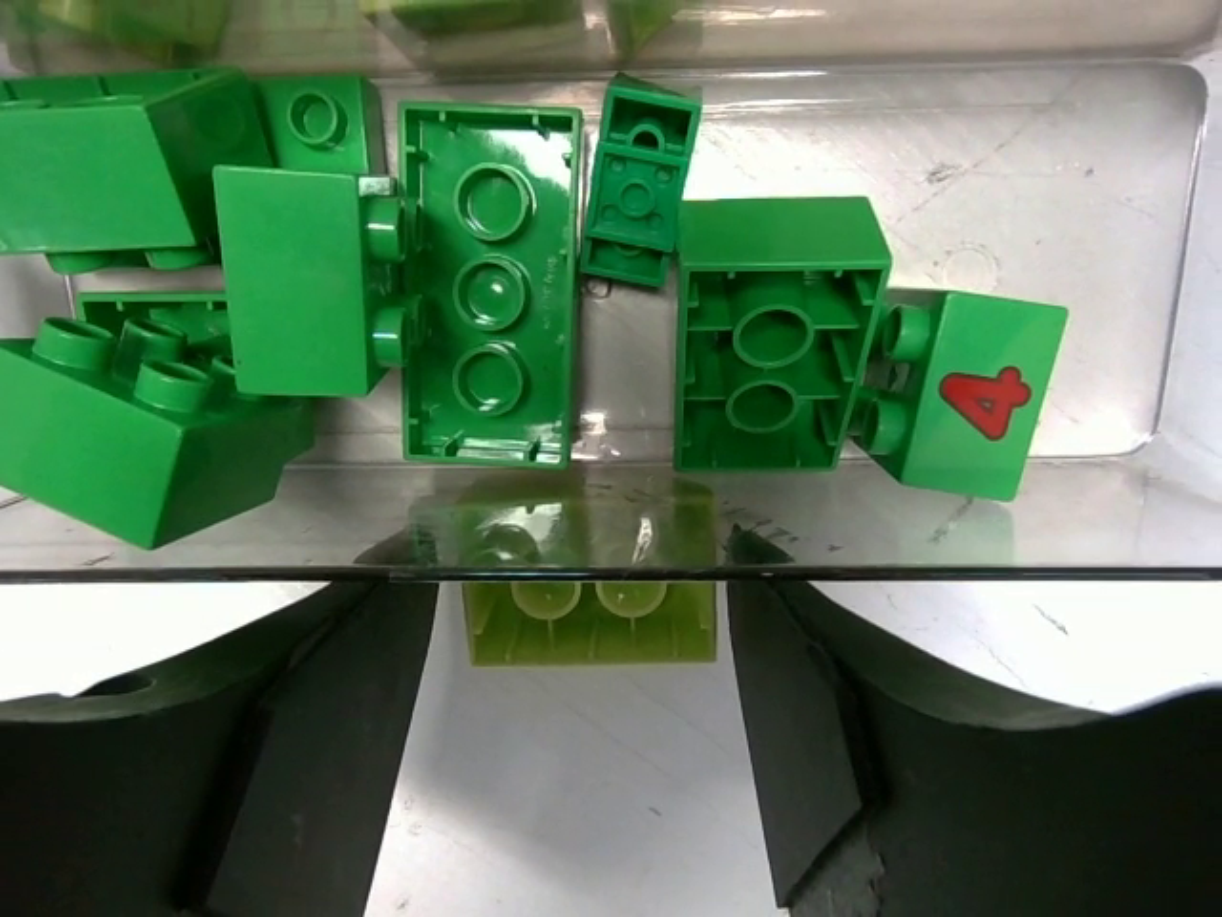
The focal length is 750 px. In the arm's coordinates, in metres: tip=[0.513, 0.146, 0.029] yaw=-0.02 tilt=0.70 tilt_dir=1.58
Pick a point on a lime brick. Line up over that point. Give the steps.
Lime brick: at (589, 623)
Where the gripper would land: (579, 553)
Error right in the image ≈ 0.002 m
Error up in the image ≈ -0.012 m
Image right, in the arm's axes = (cos(yaw), sin(yaw)) = (cos(-0.02), sin(-0.02)) = (1.000, -0.020)
Image up, in the arm's axes = (-sin(yaw), cos(yaw)) = (0.020, 1.000)
Move = error right * image right + error up * image up = 0.002 * (1.000, -0.020) + (-0.012) * (0.020, 1.000) = (0.002, -0.012) m
New position = tip + move = (0.513, 0.146) + (0.002, -0.012) = (0.515, 0.134) m
Distance to move = sqrt(0.002^2 + (-0.012)^2) = 0.012 m
Lined up before the move (within 0.02 m)? 0.012 < 0.02, so yes
